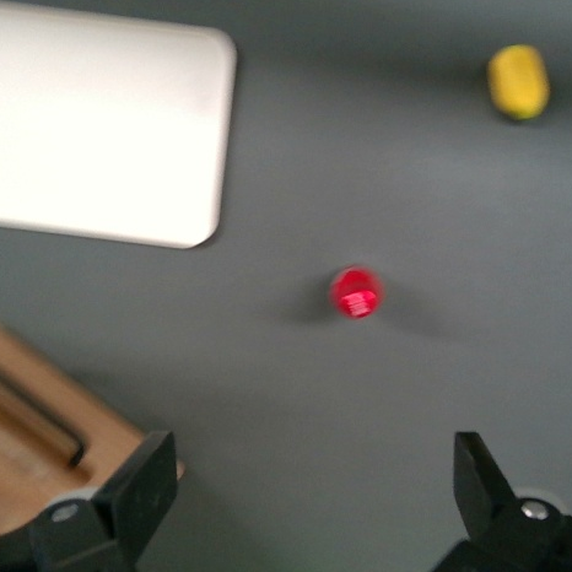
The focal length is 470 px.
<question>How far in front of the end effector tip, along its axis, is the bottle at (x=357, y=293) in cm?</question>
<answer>38.2 centimeters</answer>
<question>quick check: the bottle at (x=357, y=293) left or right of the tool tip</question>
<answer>right</answer>
